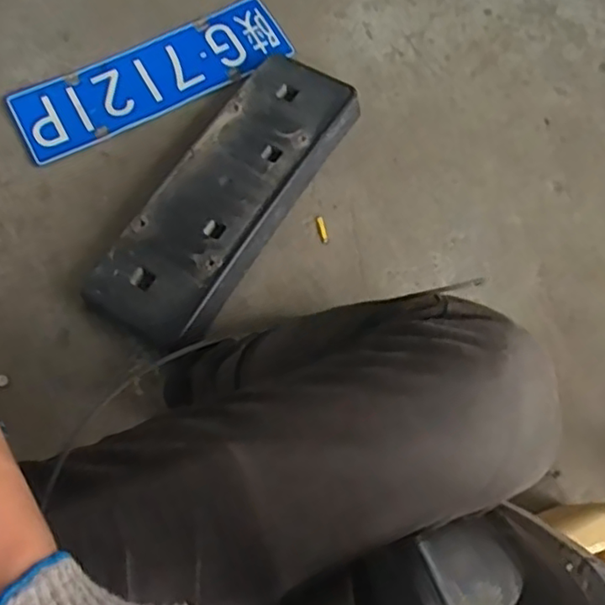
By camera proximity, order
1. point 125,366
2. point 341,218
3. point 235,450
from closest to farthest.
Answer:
point 235,450 < point 125,366 < point 341,218

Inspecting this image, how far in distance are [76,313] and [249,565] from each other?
571 mm

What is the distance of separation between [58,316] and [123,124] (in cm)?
31.1

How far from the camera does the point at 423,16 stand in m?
1.02

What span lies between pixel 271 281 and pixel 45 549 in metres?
0.63

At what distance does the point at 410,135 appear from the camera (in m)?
0.93

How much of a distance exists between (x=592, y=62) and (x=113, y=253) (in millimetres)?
807

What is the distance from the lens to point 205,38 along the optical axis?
977 millimetres

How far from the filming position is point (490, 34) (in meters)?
1.02

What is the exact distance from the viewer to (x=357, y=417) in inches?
13.70

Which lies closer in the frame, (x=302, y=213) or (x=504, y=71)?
(x=302, y=213)

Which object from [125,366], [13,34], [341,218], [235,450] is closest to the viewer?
[235,450]

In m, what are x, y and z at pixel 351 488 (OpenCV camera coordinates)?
(0.025, 0.097, 0.336)

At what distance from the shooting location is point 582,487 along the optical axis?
795 millimetres

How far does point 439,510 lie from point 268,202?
550 millimetres

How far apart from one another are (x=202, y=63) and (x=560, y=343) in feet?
2.18

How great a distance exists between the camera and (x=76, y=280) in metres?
0.83

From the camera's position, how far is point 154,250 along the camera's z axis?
0.81 meters

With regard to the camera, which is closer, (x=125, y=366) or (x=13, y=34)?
(x=125, y=366)

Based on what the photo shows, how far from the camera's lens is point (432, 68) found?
0.99m

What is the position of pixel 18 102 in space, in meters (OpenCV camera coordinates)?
(-0.430, -0.302, 0.908)

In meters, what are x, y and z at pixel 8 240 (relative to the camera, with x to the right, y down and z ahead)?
(-0.410, -0.086, 0.846)

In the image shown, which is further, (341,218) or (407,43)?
(407,43)
